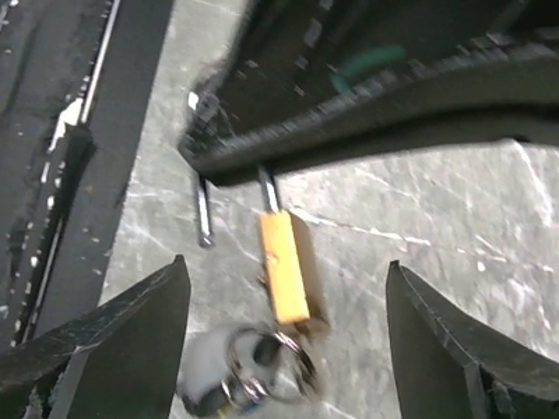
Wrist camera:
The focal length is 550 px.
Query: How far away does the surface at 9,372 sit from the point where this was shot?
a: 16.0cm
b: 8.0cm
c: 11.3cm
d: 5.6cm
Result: b: 8.0cm
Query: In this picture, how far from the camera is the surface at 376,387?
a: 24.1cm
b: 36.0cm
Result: b: 36.0cm
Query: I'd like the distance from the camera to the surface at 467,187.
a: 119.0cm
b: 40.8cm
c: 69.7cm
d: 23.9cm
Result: b: 40.8cm
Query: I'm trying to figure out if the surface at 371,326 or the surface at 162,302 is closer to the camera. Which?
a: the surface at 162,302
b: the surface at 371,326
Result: a: the surface at 162,302
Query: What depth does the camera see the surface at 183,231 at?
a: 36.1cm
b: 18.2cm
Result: a: 36.1cm
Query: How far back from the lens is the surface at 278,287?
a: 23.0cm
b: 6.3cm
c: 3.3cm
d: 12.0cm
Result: d: 12.0cm
